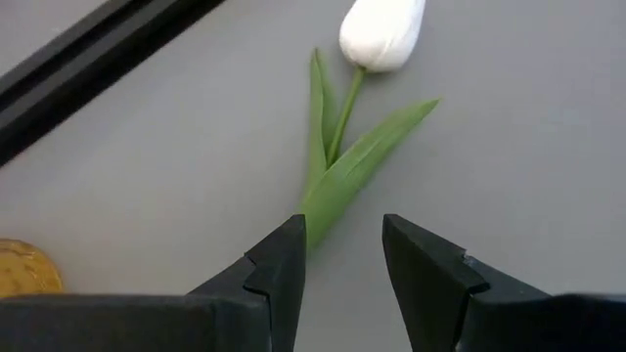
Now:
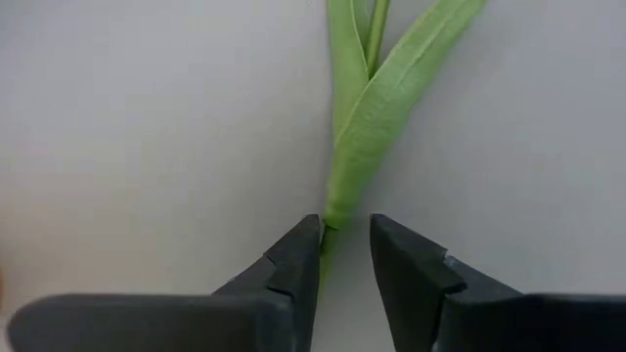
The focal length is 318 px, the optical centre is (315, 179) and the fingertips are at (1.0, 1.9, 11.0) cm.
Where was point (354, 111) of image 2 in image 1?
[316, 187]
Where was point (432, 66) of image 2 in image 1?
[373, 163]
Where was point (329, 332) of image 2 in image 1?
out of view
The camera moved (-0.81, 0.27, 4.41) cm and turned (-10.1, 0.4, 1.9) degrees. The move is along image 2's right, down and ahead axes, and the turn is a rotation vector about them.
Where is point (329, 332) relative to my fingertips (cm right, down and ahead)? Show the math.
In image 1: out of view, so can't triangulate
Depth by eye ≈ 11.4 cm
Right of the camera = (x - centre x) · depth / focal length = (329 - 315) · 11.4 / 318 = 0.5 cm
Down from the camera = (y - centre y) · depth / focal length = (332 - 179) · 11.4 / 318 = 5.5 cm
Offset = (right, down, depth) - fingertips = (0.5, 5.5, 11.4) - (1.0, 1.9, 11.0) = (-0.5, 3.6, 0.4) cm
Is that point where the fingertips would close? no
